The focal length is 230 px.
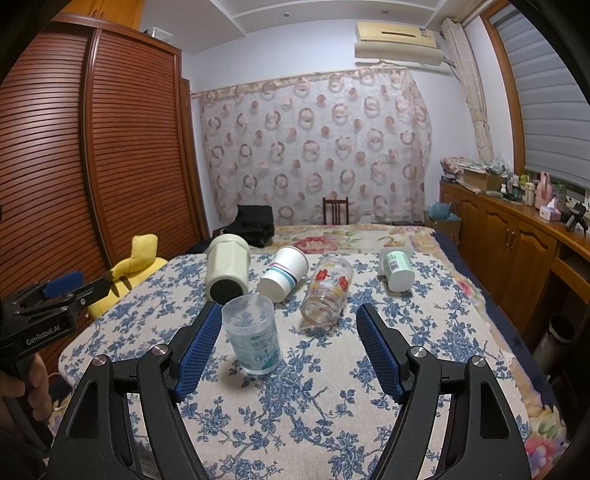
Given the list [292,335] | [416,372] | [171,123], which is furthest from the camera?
[171,123]

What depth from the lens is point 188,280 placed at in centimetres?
45.2

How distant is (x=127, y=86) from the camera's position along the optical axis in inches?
26.95

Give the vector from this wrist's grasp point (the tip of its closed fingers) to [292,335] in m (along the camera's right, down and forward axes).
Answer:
(0.004, 0.084, 0.155)

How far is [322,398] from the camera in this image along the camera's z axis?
19.0cm

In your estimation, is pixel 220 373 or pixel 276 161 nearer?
pixel 220 373

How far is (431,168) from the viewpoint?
1.79m

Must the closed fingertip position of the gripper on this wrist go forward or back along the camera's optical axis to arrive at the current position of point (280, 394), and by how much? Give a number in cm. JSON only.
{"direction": "forward", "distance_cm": 7.0}

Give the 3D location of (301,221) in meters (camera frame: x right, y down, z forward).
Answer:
(0.127, -0.229, 2.249)

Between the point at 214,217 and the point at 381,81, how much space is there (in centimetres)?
222.2

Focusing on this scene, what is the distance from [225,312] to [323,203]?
2004mm

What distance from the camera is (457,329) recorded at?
0.762 ft

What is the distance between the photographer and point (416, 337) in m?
0.24

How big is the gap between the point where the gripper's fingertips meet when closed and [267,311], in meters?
0.10

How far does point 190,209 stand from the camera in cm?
135.0

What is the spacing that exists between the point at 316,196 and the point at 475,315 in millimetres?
1971

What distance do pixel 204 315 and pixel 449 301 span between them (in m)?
0.36

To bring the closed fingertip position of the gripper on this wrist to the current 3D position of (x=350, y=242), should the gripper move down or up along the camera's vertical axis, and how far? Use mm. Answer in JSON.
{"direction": "up", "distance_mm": 52}

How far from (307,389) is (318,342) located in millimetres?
73

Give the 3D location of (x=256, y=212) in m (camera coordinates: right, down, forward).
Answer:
(-0.210, -0.209, 1.433)

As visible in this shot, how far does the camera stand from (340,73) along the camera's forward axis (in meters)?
1.63

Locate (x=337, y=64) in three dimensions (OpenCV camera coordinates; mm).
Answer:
(459, -1694, 1596)

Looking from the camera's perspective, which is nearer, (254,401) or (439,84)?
(254,401)

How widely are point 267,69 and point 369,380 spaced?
243.3 cm

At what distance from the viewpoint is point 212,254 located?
1.287ft

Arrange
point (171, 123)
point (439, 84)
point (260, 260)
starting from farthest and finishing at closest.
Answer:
point (439, 84) → point (171, 123) → point (260, 260)

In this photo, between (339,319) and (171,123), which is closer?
(339,319)
